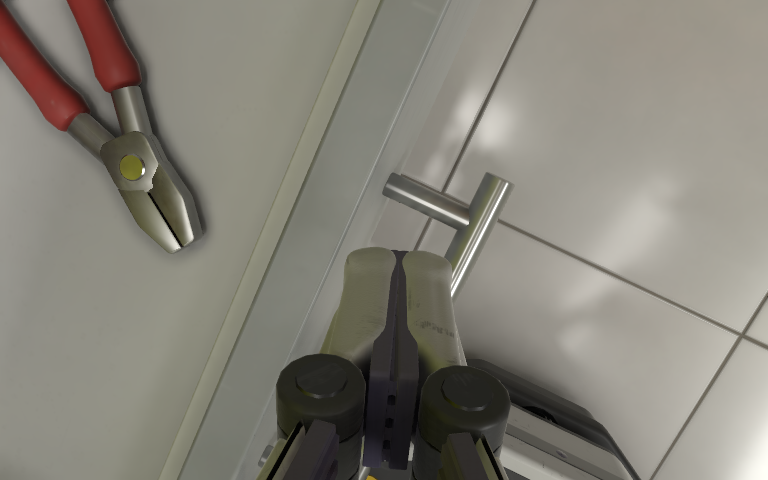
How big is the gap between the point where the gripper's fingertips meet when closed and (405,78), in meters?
0.070

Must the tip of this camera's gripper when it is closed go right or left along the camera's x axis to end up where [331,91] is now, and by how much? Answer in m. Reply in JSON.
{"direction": "left", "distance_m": 0.019}

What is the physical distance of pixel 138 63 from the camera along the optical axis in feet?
0.837

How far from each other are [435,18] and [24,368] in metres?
0.262

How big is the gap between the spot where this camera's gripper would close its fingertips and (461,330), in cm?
64.9

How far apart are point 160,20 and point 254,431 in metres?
0.176

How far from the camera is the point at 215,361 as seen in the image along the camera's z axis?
0.214 meters

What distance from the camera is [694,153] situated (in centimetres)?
69.7

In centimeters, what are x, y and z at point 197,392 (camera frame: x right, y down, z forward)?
(-6.8, 5.6, 21.7)

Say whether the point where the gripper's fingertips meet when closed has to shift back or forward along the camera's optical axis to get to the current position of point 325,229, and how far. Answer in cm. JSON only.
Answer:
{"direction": "forward", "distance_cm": 4.0}

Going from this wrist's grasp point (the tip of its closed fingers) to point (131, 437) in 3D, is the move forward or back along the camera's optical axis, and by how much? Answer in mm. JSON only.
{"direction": "forward", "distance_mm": 157}

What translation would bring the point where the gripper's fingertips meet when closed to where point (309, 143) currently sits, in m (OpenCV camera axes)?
(-0.027, -0.051, 0.062)

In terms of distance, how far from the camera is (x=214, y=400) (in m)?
0.189

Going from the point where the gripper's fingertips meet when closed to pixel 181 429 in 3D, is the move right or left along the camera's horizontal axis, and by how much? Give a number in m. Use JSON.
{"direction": "left", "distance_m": 0.077}

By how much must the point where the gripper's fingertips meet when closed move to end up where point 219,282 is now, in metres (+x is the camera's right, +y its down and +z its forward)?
(-0.077, 0.000, 0.137)

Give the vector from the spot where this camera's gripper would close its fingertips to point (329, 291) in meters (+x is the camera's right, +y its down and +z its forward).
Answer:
(-0.021, -0.001, 0.071)

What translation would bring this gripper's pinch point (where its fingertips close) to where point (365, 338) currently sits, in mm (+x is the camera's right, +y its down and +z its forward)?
(-6, -1, -25)

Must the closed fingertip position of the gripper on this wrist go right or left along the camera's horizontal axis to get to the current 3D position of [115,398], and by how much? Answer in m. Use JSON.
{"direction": "left", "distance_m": 0.132}

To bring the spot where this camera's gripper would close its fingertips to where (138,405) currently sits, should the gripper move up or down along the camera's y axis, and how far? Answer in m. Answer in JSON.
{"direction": "down", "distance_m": 0.061}

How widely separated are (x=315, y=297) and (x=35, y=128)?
0.178m
